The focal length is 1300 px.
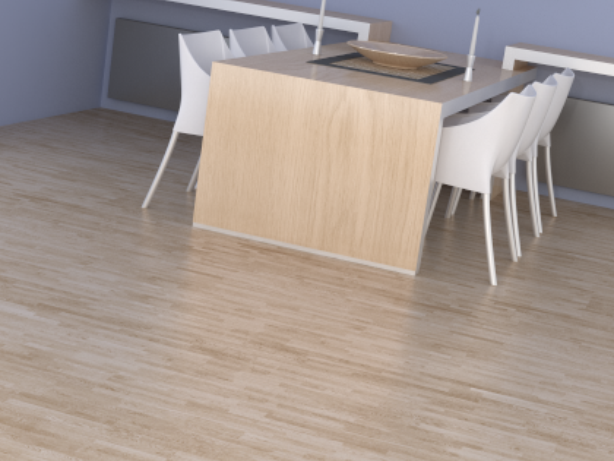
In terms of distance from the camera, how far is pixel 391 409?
12.5ft

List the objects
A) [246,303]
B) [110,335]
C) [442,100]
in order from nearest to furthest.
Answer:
[110,335] < [246,303] < [442,100]

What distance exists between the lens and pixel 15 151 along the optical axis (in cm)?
660

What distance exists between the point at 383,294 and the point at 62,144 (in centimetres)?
263

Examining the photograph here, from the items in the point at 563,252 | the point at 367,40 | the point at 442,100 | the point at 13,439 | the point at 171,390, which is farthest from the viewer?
the point at 367,40

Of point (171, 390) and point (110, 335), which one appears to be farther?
point (110, 335)

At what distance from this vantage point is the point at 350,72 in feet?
18.9

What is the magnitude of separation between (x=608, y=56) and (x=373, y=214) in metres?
2.49

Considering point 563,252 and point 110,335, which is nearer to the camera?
point 110,335

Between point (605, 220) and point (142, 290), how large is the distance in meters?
3.23

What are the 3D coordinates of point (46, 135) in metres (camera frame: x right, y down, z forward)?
(-1.43, -0.52, 7.12)

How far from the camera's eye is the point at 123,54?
8.07 metres

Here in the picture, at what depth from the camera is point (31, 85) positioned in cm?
742

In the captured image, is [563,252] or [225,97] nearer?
[225,97]

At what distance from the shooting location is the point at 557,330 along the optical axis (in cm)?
484

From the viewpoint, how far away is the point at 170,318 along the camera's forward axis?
14.3 feet

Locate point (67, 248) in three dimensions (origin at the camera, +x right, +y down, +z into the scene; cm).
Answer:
(-92, 7, 501)

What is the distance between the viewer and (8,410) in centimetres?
344

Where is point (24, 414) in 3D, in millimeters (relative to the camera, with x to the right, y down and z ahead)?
(-738, 479, 3422)

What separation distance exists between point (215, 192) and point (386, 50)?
1402 mm

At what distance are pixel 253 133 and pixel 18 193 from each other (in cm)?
112

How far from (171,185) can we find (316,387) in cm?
261

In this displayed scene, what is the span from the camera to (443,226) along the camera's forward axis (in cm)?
628
